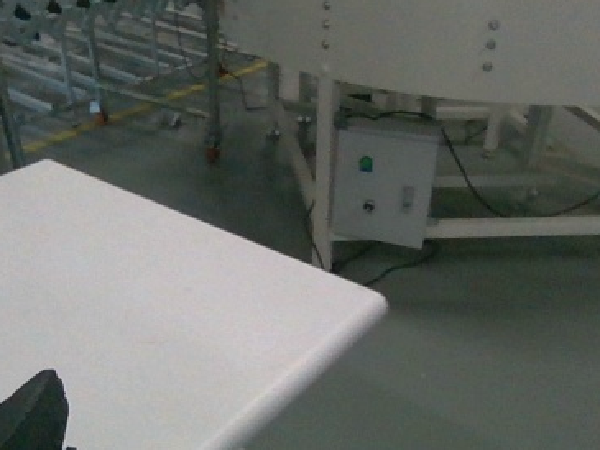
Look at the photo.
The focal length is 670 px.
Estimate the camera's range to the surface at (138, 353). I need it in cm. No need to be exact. 51 cm
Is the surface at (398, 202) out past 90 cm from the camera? yes
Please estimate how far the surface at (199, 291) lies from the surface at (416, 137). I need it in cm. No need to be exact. 118 cm
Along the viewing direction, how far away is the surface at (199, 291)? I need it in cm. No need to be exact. 58 cm
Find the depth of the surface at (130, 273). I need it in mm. 606 mm
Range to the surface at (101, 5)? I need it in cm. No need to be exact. 205 cm
